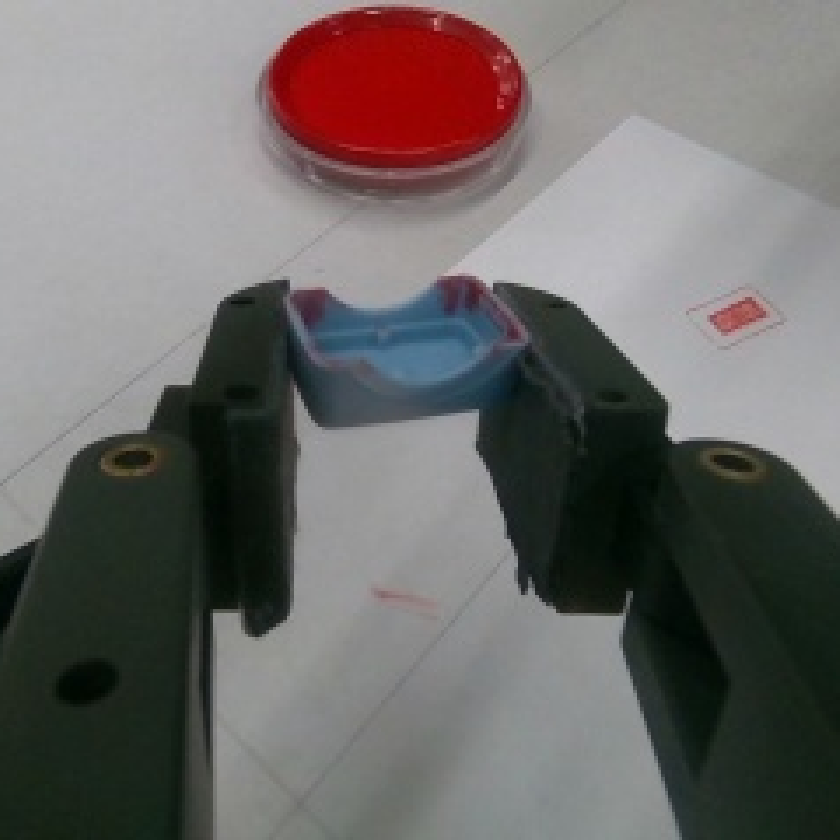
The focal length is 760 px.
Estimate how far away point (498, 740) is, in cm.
13.6
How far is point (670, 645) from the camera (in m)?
0.077
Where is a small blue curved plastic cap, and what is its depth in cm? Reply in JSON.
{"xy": [414, 358], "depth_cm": 8.3}
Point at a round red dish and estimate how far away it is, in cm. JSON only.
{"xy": [393, 85], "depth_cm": 22.5}
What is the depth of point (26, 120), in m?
0.237
